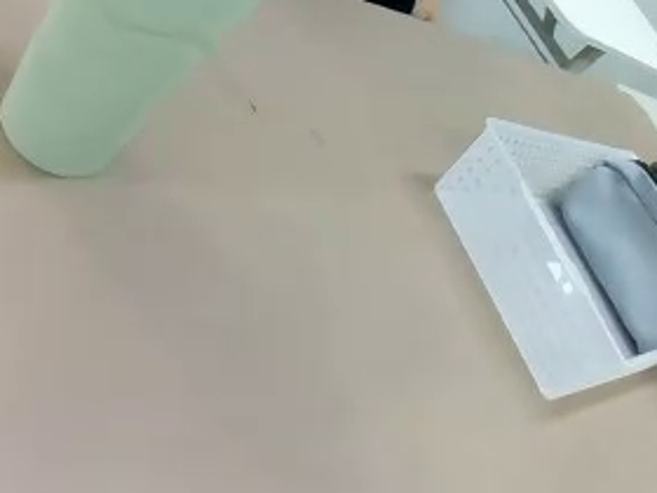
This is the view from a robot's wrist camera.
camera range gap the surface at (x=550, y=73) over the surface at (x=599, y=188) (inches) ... 9.4
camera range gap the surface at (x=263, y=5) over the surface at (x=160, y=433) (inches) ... 11.0
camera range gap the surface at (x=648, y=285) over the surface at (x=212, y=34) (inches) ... 13.7
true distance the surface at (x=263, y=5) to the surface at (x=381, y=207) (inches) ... 7.7
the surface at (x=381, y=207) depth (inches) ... 23.6
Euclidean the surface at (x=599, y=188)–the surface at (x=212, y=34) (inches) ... 19.4
